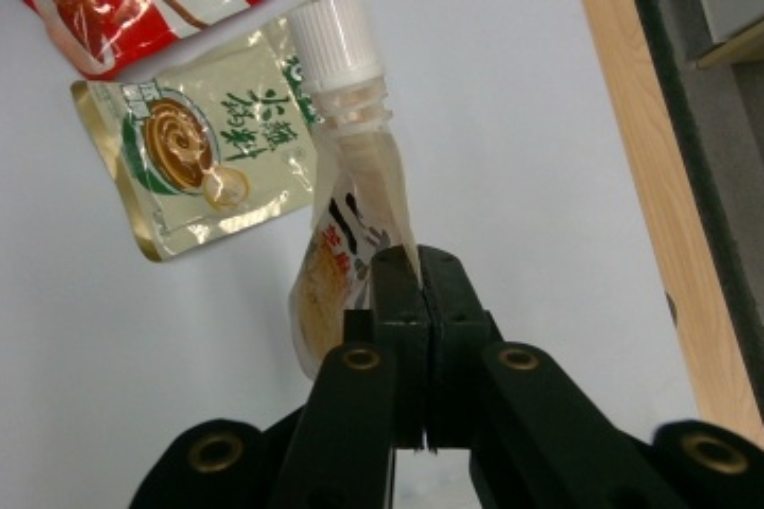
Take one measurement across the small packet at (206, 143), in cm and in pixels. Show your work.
Actual size ≈ 11.3 cm
Edges: (182, 66), (234, 232)
Apparent size = √((234 - 182)² + (232 - 66)²) = 174 px
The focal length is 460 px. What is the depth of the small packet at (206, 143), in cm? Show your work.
Distance from the camera = focal length · actual size / apparent size = 460 · 11.3 / 174 = 29.9 cm
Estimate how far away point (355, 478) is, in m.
0.050
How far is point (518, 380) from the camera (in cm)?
6.7
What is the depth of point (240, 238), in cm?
30.2
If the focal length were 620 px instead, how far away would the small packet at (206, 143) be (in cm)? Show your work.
Distance from the camera = focal length · actual size / apparent size = 620 · 11.3 / 174 = 40.3 cm
